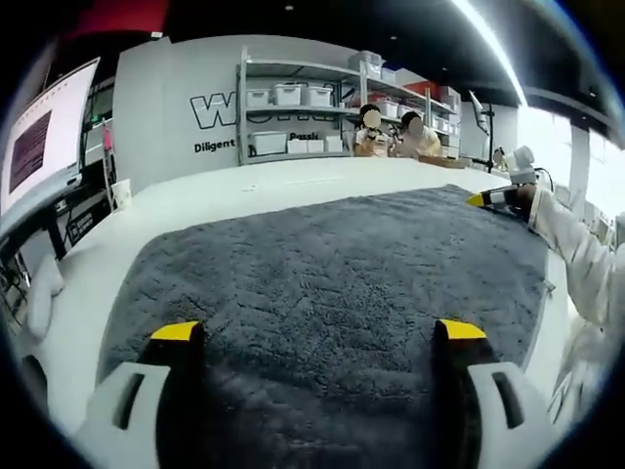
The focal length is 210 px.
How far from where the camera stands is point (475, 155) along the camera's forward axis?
3.964 m

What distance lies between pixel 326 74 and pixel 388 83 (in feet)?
3.168

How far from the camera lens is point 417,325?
10.9cm

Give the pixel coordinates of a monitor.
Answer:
[44,136]

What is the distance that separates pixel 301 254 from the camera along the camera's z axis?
0.191 metres

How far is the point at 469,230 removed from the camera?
233mm

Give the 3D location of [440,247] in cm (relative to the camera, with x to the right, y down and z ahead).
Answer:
(13.4, 1.5, 19.4)

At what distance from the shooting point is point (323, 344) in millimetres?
104

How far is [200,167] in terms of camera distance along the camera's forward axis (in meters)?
2.260

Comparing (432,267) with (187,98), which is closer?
(432,267)

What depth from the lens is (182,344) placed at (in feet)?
0.236

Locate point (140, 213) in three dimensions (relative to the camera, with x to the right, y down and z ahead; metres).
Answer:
(-0.412, -0.047, 0.349)

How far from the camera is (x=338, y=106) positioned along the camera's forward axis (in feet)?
8.338

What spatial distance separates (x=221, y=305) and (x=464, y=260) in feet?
0.729

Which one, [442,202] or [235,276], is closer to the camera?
[235,276]

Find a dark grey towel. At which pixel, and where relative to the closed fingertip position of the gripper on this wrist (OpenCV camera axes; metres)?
(333, 265), offset (0.017, -0.024, 0.050)

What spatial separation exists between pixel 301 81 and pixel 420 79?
3.129 m

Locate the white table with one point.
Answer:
(244, 185)

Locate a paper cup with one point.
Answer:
(124, 191)

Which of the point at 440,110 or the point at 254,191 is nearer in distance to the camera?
the point at 254,191

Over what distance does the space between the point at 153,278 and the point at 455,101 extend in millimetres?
5746
